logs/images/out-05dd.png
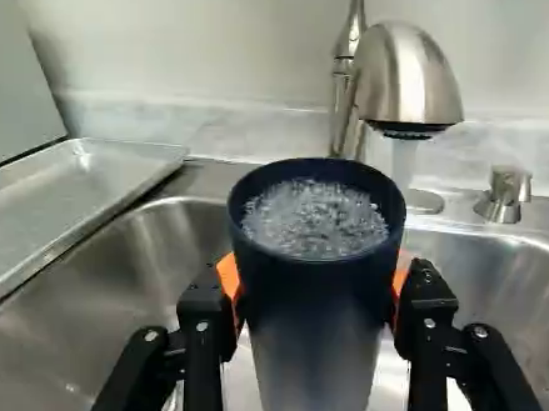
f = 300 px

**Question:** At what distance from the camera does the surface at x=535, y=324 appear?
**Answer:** The scene depth at the surface at x=535, y=324 is 30.9 cm.

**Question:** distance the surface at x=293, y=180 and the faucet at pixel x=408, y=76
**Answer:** Taking depth into account, the surface at x=293, y=180 and the faucet at pixel x=408, y=76 are 7.5 cm apart.

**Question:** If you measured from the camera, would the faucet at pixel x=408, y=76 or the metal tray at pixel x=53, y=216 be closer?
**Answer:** Between the faucet at pixel x=408, y=76 and the metal tray at pixel x=53, y=216, the one that comes first in depth is the faucet.

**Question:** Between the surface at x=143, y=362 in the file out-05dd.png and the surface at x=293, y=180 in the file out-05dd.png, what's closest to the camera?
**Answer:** Of the two, the surface at x=143, y=362 in the file out-05dd.png and the surface at x=293, y=180 in the file out-05dd.png, the one nearest the camera is the surface at x=143, y=362 in the file out-05dd.png.

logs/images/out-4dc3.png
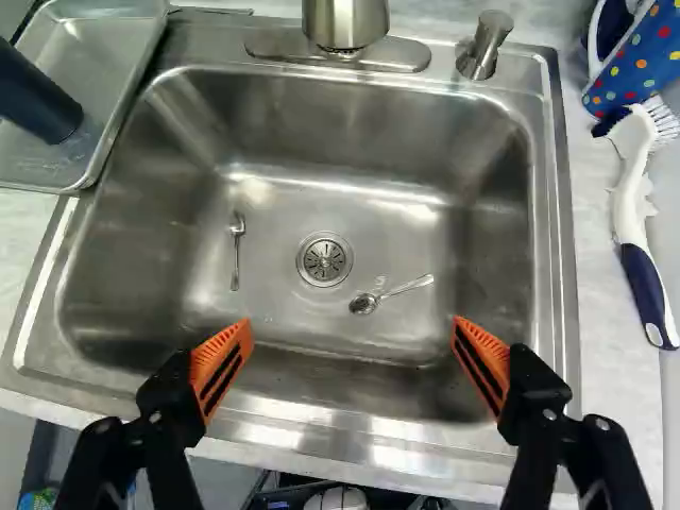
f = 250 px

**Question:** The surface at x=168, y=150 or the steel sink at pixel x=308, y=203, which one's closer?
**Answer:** For the steel sink at pixel x=308, y=203 versus the surface at x=168, y=150, closer to the camera is the surface at x=168, y=150.

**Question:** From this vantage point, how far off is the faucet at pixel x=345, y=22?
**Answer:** From the viewpoint of this photo, the faucet at pixel x=345, y=22 is 13.8 cm away.

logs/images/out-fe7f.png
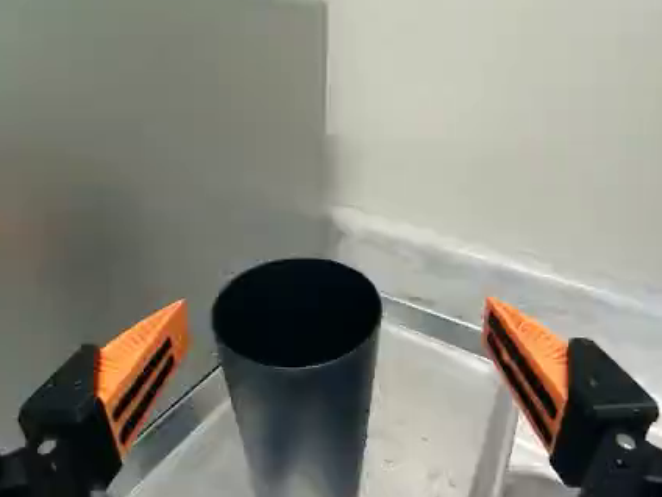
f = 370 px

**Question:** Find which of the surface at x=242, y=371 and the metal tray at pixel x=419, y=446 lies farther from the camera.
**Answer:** Given the surface at x=242, y=371 and the metal tray at pixel x=419, y=446, the farther one from the lens is the metal tray at pixel x=419, y=446.

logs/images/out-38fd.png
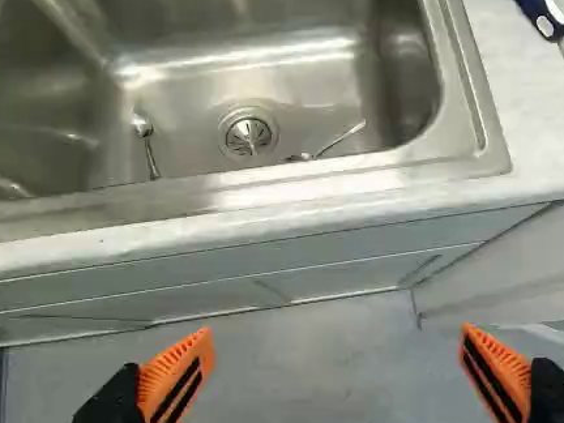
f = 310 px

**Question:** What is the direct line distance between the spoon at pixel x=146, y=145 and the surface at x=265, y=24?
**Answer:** Going straight from the spoon at pixel x=146, y=145 to the surface at x=265, y=24 covers 29.7 cm.

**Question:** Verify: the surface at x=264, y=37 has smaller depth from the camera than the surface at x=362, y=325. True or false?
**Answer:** true

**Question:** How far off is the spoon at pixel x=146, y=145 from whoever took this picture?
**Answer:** In this image, the depth of the spoon at pixel x=146, y=145 is roughly 61.9 cm.

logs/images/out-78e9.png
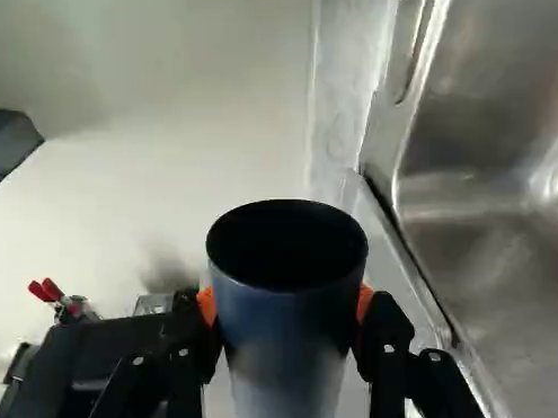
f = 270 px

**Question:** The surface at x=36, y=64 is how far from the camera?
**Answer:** The estimated depth of the surface at x=36, y=64 from the camera is 38.7 cm.

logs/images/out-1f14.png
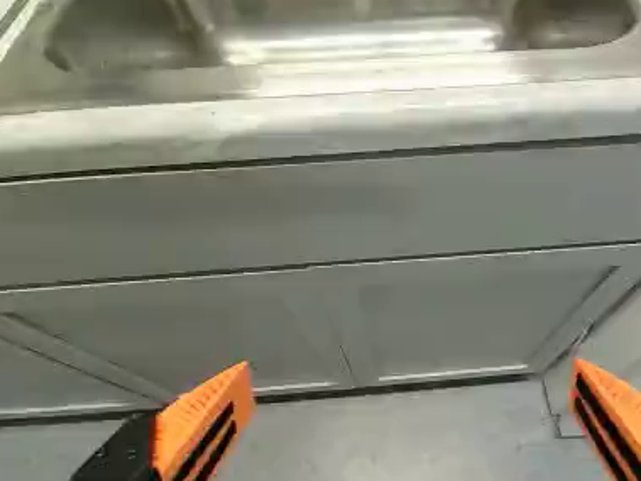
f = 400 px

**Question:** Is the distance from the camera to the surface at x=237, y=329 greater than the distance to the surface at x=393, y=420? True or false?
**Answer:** false

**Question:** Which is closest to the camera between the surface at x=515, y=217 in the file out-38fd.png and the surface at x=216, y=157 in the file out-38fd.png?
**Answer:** Comparing how far the surface at x=515, y=217 in the file out-38fd.png and the surface at x=216, y=157 in the file out-38fd.png are from the camera, the nearer is the surface at x=515, y=217 in the file out-38fd.png.

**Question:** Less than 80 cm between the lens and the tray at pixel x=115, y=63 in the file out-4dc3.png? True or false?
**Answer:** true

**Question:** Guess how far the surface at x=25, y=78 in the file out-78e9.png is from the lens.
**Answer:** The surface at x=25, y=78 in the file out-78e9.png sits 39.5 cm from the camera.

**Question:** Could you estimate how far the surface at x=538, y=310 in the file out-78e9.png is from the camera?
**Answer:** Seen from the camera, the surface at x=538, y=310 in the file out-78e9.png lies at a depth of 25.0 cm.

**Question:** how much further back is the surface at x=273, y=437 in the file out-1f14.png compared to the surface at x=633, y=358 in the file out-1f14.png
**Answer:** The depth gap between the surface at x=633, y=358 in the file out-1f14.png and the farther surface at x=273, y=437 in the file out-1f14.png is 43.6 cm.

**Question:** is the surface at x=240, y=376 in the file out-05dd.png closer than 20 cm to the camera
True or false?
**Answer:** false

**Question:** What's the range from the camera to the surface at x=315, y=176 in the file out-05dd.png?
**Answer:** The surface at x=315, y=176 in the file out-05dd.png sits 14.7 cm from the camera.

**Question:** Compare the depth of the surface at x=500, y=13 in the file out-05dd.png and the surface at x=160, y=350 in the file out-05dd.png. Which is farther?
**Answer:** From the camera's viewpoint, the farther of the surface at x=500, y=13 in the file out-05dd.png and the surface at x=160, y=350 in the file out-05dd.png is the surface at x=500, y=13 in the file out-05dd.png.

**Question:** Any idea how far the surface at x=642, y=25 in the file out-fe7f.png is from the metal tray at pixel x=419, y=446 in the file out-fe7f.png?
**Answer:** The Euclidean distance from the surface at x=642, y=25 in the file out-fe7f.png to the metal tray at pixel x=419, y=446 in the file out-fe7f.png measures 37.2 cm.

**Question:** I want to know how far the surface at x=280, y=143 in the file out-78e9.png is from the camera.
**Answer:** In camera coordinates, the surface at x=280, y=143 in the file out-78e9.png has a depth of 49.6 cm.

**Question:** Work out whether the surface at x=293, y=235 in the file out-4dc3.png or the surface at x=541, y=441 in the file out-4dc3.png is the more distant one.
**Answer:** Comparing how far the surface at x=293, y=235 in the file out-4dc3.png and the surface at x=541, y=441 in the file out-4dc3.png are from the camera, the farther is the surface at x=293, y=235 in the file out-4dc3.png.

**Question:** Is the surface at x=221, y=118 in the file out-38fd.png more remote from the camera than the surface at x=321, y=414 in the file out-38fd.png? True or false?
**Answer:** false

